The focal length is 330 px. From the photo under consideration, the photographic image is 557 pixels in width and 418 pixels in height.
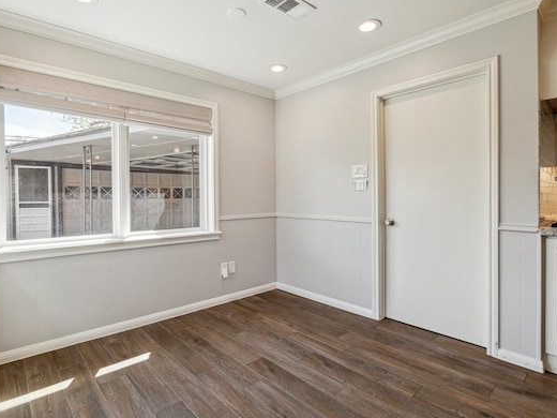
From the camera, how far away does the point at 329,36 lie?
2.74 m

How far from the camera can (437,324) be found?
9.77 feet

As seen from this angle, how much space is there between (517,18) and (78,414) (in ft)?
12.5

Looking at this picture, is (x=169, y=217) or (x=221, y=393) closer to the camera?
(x=221, y=393)

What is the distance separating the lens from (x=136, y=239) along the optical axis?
297cm

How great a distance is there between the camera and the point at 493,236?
2526 mm

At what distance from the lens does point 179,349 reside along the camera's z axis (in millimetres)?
2593

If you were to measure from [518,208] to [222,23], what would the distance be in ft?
8.41

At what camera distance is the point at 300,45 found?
287 centimetres

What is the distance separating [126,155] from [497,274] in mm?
3206

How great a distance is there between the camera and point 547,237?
7.67ft

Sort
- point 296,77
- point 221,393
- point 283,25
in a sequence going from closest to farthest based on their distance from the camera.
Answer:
1. point 221,393
2. point 283,25
3. point 296,77

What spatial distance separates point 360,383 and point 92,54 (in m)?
3.29

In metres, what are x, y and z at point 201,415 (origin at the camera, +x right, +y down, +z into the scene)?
(-0.44, 1.18, 1.87)

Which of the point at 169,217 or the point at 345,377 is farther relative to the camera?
the point at 169,217

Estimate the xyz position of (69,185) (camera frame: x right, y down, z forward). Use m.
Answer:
(-1.79, -0.20, 2.68)

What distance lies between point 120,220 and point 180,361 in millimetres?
1363

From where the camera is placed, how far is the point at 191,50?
2906 mm

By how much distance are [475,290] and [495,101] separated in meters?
1.47

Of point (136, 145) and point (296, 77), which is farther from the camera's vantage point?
point (296, 77)

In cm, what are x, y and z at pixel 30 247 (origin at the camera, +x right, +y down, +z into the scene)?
(-192, 29, 242)

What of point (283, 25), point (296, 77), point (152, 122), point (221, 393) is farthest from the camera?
point (296, 77)

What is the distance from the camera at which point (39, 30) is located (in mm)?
2366
